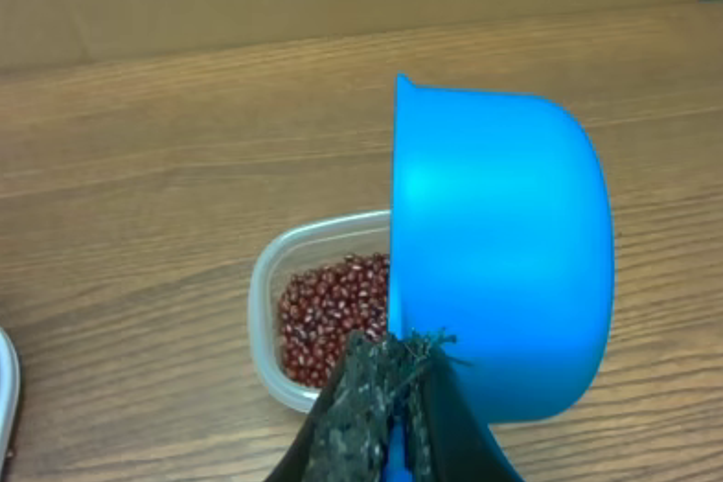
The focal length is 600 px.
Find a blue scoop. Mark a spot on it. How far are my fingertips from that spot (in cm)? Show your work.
Where the fingertips would meet: pixel (409, 374), depth ≈ 9.5 cm
Blue scoop: pixel (503, 269), depth ≈ 10.1 cm
Ahead = object depth - fingertip depth = 10.1 - 9.5 = 0.6 cm
Right of the fingertips ≈ 1.6 cm
Down from the fingertips ≈ -1.5 cm
Straight-line distance = √(ahead² + right² + down²) = √(0.6² + 1.6² + (-1.5)²) = 2.3 cm
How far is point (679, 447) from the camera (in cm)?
36.2
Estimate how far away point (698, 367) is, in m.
0.397
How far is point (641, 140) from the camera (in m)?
0.532
